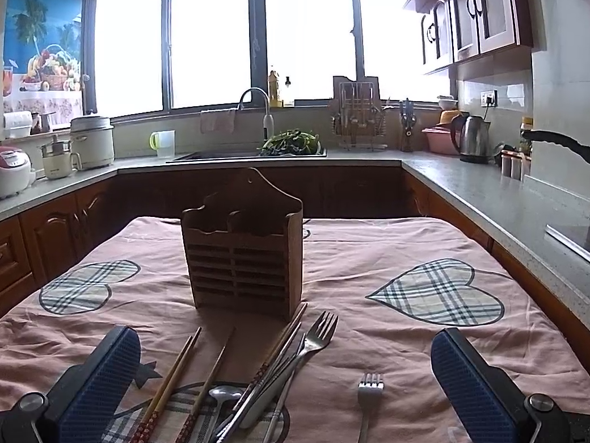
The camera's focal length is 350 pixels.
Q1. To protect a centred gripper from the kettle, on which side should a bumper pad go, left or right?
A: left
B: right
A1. B: right

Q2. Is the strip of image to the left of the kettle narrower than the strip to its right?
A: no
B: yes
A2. A: no

